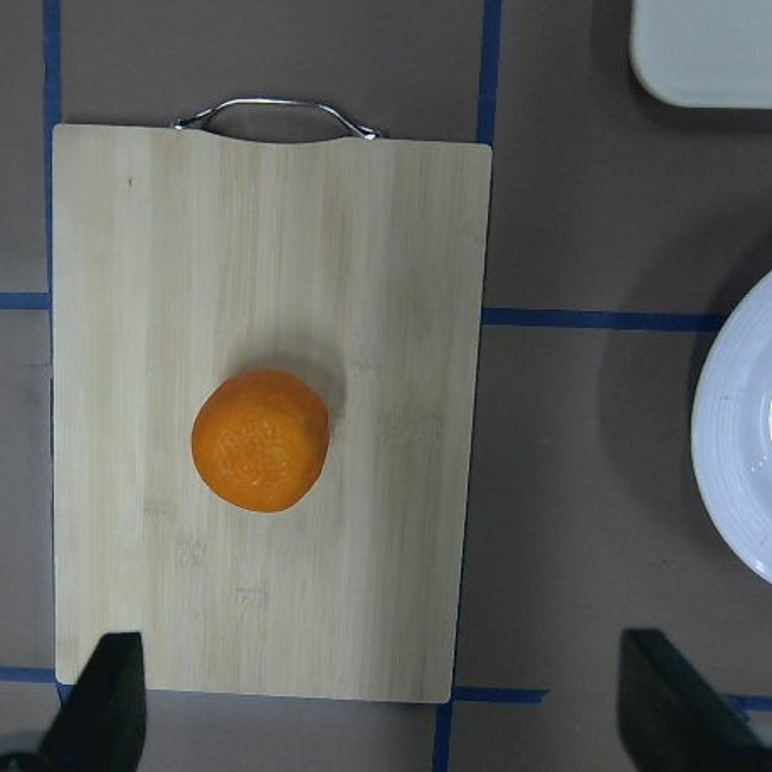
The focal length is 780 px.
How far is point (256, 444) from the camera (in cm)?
38.5
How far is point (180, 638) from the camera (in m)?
0.470
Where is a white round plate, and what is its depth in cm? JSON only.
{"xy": [771, 401], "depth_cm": 44.5}
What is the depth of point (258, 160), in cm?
42.7
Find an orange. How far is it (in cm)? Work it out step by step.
Position in the image: (259, 439)
Opposite edges: (230, 502), (293, 376)
Size in the image = sqrt((293 - 230)^2 + (502 - 376)^2) = 141 px
Actual size ≈ 7.3 cm
Distance = focal length * actual size / size in the image = 780 * 7.3 / 141 = 40.4 cm
